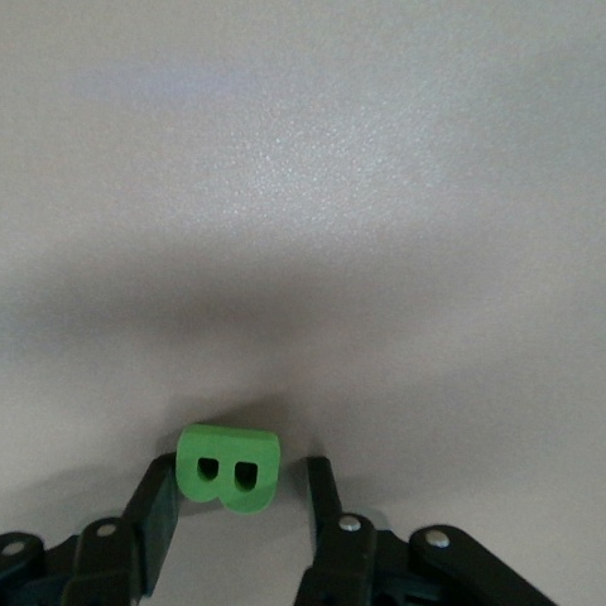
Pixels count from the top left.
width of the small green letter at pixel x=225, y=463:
30 millimetres.
